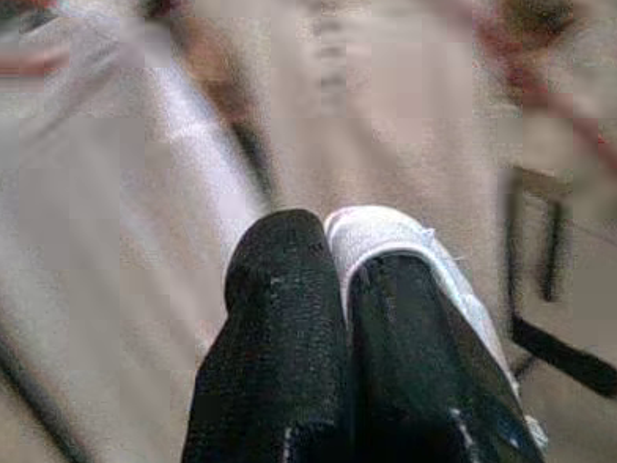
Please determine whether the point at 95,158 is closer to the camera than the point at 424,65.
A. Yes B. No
A. Yes
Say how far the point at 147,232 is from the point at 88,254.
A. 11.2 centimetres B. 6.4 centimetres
B. 6.4 centimetres
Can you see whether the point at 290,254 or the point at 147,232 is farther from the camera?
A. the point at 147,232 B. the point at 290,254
A. the point at 147,232
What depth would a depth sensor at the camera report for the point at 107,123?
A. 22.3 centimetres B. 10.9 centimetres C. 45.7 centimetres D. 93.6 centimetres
C. 45.7 centimetres
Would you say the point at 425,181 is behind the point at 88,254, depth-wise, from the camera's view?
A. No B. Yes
B. Yes
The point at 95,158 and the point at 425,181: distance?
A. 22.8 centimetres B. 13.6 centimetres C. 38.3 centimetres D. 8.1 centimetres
C. 38.3 centimetres
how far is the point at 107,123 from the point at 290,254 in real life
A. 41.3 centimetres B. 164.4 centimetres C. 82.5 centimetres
A. 41.3 centimetres
